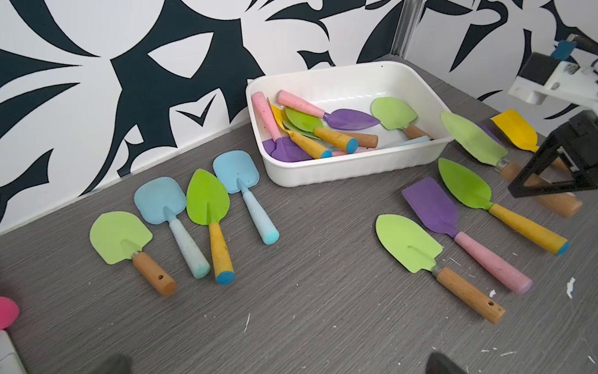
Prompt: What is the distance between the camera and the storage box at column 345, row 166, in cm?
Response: 49.9 centimetres

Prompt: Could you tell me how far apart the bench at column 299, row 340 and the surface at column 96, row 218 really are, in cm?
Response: 36.5 centimetres

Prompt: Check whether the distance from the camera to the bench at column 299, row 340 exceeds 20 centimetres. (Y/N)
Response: Y

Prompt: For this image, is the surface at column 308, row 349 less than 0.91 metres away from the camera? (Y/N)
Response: Y

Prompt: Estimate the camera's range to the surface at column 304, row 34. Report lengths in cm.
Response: 66.0 centimetres

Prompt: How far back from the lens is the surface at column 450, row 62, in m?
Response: 0.820 metres

